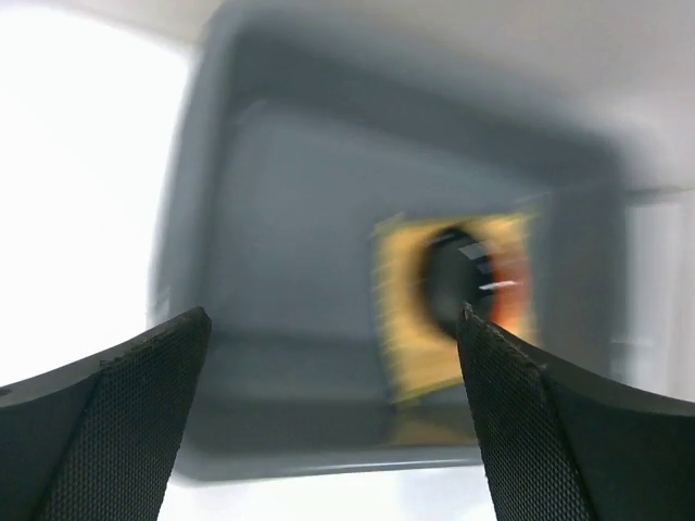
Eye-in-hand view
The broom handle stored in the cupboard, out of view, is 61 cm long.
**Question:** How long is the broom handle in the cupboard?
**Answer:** 61 cm

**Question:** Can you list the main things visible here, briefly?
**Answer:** Grey bin, yellow square item, black rounded object, reddish object, two gripper fingers

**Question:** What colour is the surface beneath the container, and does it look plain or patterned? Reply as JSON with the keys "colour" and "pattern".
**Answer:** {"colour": "white", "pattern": "plain"}

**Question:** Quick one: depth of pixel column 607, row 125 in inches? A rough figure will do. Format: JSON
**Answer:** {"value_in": 18}

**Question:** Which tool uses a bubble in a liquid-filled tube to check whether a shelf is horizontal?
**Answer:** A spirit level

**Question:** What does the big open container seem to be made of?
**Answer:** Plastic, by the look of it

